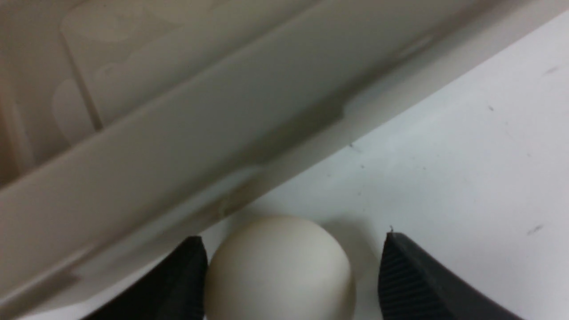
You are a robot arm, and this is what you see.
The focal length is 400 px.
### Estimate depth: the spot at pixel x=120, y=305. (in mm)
approximately 79 millimeters

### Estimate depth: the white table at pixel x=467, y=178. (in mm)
approximately 136 millimeters

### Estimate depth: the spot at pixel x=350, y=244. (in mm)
approximately 131 millimeters

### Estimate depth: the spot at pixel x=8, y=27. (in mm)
approximately 196 millimeters

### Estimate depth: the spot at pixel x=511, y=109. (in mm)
approximately 146 millimeters

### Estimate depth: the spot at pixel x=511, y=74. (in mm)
approximately 153 millimeters

